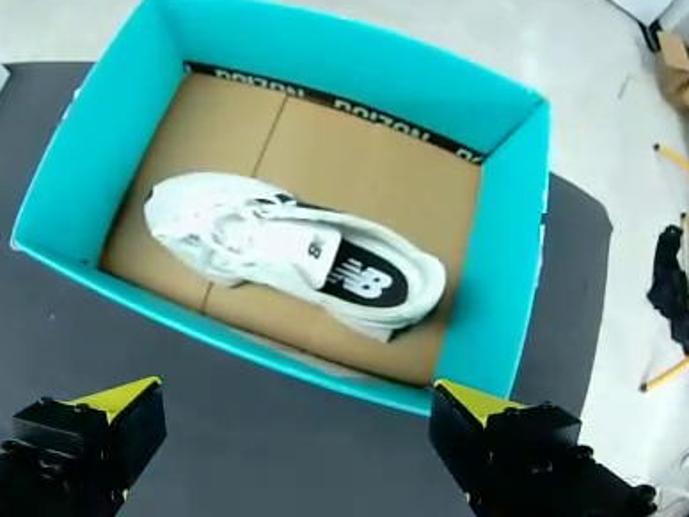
Give your best guess for how wide the sneaker located at (235, 230) is.
Answer:
Best guess: 2.8 in.
For this image, determine the depth of the sneaker located at (235, 230).
Answer:
About 12.3 in.
